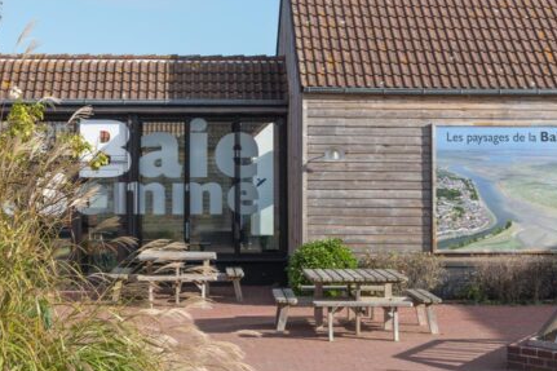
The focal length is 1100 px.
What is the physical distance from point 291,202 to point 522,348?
28.3 feet

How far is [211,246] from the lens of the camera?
1905 cm

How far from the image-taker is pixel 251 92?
19391mm

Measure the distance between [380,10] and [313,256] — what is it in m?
5.22

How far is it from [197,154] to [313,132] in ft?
9.32

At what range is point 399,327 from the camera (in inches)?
547

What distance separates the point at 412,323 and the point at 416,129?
4.05 metres

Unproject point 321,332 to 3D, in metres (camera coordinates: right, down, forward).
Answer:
(0.52, 1.79, 13.40)

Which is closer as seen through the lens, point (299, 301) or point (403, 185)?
point (299, 301)

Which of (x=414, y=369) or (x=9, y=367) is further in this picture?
(x=414, y=369)

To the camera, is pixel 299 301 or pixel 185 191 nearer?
pixel 299 301

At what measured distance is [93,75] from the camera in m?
19.6

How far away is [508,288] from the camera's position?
16.7 meters

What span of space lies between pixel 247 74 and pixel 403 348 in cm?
884

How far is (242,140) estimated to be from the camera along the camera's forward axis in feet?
63.2

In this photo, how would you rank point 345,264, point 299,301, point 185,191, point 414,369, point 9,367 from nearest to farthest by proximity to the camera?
point 9,367 < point 414,369 < point 299,301 < point 345,264 < point 185,191

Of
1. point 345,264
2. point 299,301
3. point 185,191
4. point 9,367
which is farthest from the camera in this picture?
point 185,191

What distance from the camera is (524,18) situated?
1906 centimetres

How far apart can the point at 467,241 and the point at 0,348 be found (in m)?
12.8

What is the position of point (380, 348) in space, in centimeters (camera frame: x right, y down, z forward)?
(113, 180, 1220)

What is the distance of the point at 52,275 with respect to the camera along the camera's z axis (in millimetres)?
5870

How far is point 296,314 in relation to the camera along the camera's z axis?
15.2m

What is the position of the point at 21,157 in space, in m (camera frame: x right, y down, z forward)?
(-1.39, -0.15, 5.90)
